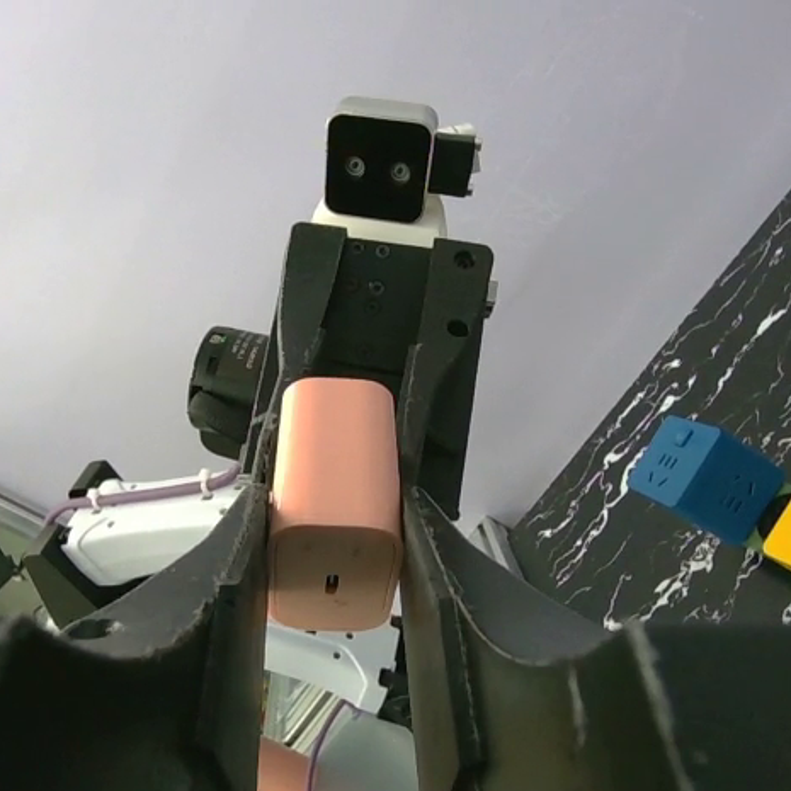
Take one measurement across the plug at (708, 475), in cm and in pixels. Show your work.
Actual span ≈ 5.8 cm
Opposite edges: (685, 518), (731, 436)
Span in the image = sqrt((731 - 685)^2 + (518 - 436)^2) = 94 px
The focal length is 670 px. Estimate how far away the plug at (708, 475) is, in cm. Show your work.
Distance = focal length * actual span / span in the image = 670 * 5.8 / 94 = 41.3 cm
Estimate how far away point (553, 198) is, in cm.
68.9
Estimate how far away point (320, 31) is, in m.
0.635
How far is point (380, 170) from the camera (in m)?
0.261
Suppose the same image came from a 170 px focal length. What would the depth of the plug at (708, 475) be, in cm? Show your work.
Distance = focal length * actual span / span in the image = 170 * 5.8 / 94 = 10.5 cm
